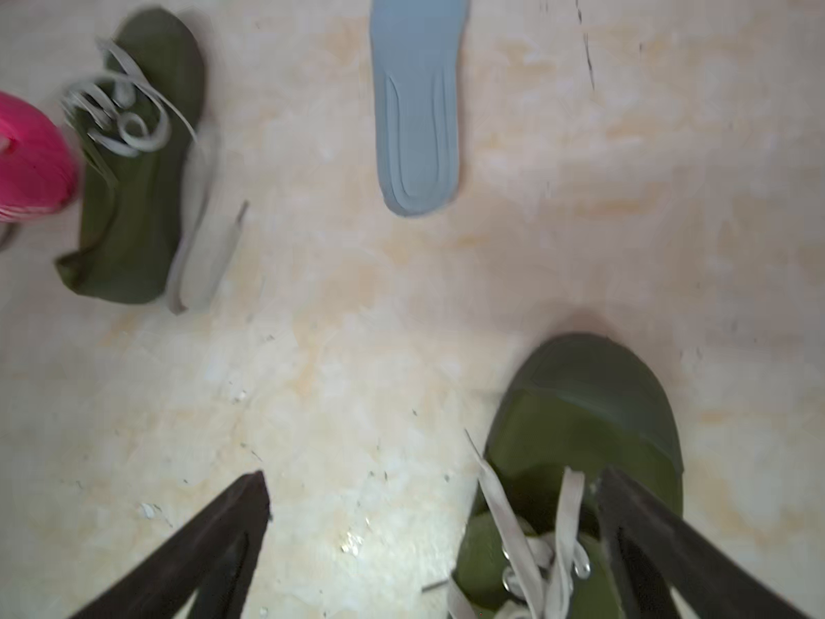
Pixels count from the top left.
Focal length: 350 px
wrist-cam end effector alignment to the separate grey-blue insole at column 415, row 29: 1 centimeter left; 15 centimeters up.
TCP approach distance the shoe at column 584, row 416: 8 centimeters.
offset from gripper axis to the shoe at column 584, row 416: Move the gripper 8 centimeters right and 4 centimeters down.
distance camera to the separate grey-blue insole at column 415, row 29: 29 centimeters.
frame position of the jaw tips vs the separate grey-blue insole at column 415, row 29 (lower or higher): Lower.
